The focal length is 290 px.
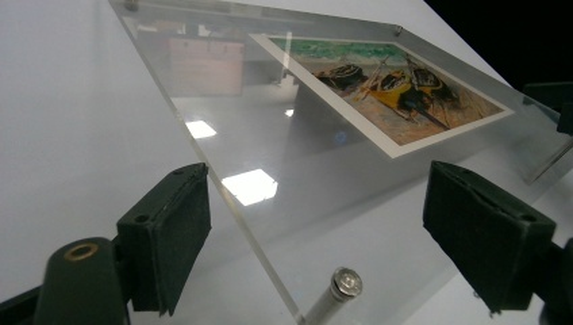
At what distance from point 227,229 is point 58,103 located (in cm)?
10.3

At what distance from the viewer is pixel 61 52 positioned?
159 mm

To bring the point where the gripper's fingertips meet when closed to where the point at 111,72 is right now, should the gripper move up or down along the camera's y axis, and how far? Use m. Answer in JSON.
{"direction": "up", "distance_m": 0.059}

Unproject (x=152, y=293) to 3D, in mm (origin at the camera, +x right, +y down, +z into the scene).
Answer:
(-28, 27, 61)

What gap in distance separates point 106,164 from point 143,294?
95mm

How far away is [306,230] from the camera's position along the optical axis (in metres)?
0.15

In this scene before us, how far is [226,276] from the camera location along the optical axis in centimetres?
12.9

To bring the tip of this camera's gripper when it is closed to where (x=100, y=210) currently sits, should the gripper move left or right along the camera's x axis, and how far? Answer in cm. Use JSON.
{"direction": "left", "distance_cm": 8.9}

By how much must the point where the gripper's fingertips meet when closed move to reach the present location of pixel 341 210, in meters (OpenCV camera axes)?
(0.023, 0.021, 0.060)

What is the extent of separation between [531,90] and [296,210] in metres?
0.30

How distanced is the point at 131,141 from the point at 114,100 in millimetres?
28

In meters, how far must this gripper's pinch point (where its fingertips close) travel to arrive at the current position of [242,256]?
0.05

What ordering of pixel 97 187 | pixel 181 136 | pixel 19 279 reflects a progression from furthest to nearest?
pixel 181 136 → pixel 97 187 → pixel 19 279

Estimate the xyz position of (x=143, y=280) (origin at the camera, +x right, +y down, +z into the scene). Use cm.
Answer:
(-3.0, 2.5, 6.1)

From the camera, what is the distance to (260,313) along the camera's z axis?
126 millimetres

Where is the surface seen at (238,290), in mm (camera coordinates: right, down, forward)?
(-21, 56, 128)

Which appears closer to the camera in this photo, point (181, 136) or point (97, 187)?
point (97, 187)

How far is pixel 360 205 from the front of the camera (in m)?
0.18

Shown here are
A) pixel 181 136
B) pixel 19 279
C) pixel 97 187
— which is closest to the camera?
pixel 19 279

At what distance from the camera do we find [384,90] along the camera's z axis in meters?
0.20

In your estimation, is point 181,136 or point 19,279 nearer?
point 19,279

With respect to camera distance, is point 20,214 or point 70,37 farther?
point 70,37

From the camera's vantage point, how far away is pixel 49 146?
13.0 cm

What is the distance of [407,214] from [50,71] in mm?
222

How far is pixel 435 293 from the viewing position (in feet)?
0.55

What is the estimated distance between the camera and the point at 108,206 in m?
0.13
